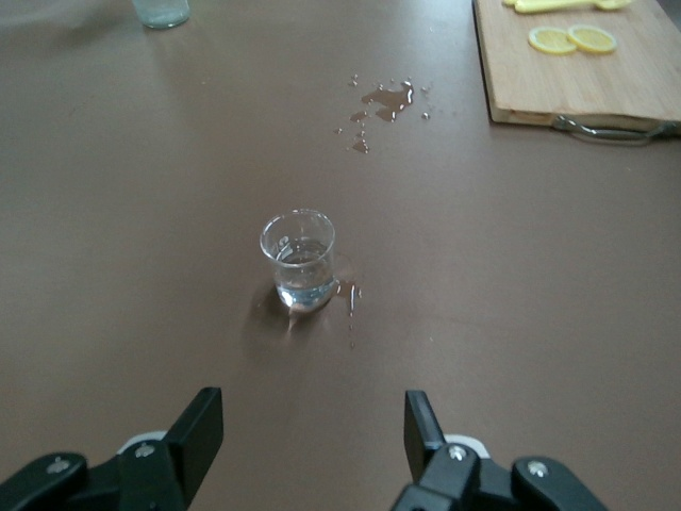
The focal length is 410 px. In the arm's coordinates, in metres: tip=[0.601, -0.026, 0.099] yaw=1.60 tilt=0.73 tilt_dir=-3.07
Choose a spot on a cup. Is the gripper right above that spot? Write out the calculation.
Cup: at (296, 240)
Where the gripper would land: (331, 453)
Gap right in the image ~ -0.027 m
Gap up in the image ~ 0.154 m
Image right, in the arm's axes = (cos(yaw), sin(yaw)) = (cos(1.60), sin(1.60)) = (-0.029, 1.000)
Image up, in the arm's axes = (-sin(yaw), cos(yaw)) = (-1.000, -0.029)
Move = gap right * image right + gap up * image up = -0.027 * (-0.029, 1.000) + 0.154 * (-1.000, -0.029) = (-0.153, -0.031) m
Goal = tip + move = (0.601, -0.026) + (-0.153, -0.031) = (0.448, -0.057) m
Distance to move = sqrt((-0.153)**2 + (-0.031)**2) = 0.156 m
Lined up (within 0.02 m)? 0.156 >= 0.02, so no
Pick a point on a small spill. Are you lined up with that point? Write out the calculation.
Small spill: at (394, 100)
Where the gripper would land: (331, 453)
Gap right in the image ~ 0.070 m
Gap up in the image ~ 0.360 m
Image right, in the arm's axes = (cos(yaw), sin(yaw)) = (cos(1.60), sin(1.60)) = (-0.029, 1.000)
Image up, in the arm's axes = (-sin(yaw), cos(yaw)) = (-1.000, -0.029)
Move = gap right * image right + gap up * image up = 0.070 * (-0.029, 1.000) + 0.360 * (-1.000, -0.029) = (-0.362, 0.060) m
Goal = tip + move = (0.601, -0.026) + (-0.362, 0.060) = (0.239, 0.034) m
Distance to move = sqrt((-0.362)**2 + 0.060**2) = 0.367 m
Lined up (within 0.02 m)? 0.367 >= 0.02, so no
